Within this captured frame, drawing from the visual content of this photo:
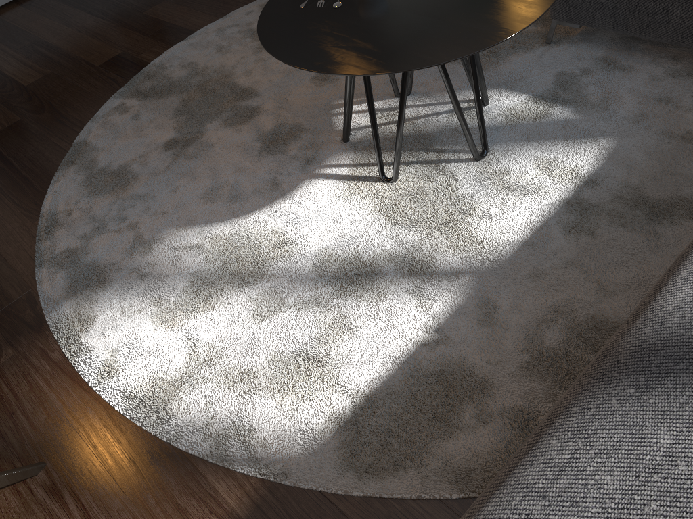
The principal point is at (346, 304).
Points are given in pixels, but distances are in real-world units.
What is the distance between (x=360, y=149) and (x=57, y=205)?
3.64 ft

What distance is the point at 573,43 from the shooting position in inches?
86.2

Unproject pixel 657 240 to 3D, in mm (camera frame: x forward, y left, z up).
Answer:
(1520, -790, 163)

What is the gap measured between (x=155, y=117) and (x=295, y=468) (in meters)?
1.72

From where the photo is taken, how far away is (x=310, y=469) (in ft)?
4.27

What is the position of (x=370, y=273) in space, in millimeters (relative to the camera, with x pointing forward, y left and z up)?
(1642, -66, 85)

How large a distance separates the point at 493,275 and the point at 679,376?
2.46 feet

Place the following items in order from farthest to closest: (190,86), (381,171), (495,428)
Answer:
(190,86)
(381,171)
(495,428)

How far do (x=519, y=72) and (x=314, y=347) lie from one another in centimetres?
132

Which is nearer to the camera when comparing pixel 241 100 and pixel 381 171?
pixel 381 171

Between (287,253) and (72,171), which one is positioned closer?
(287,253)

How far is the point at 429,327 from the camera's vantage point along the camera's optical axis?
1.48 metres

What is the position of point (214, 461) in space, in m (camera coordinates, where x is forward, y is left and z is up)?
(1.36, 0.30, -0.36)

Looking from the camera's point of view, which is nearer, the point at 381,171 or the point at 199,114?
the point at 381,171

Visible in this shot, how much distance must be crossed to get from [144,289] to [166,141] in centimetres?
79

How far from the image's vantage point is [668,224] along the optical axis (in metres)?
1.55

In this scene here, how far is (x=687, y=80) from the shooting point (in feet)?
6.28

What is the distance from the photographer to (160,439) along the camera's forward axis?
4.71ft

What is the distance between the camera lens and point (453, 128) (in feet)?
6.53

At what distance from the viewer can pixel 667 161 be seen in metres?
1.70

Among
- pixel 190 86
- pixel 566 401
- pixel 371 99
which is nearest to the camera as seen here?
pixel 566 401

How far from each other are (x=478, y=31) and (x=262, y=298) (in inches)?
34.4

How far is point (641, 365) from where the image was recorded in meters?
0.86
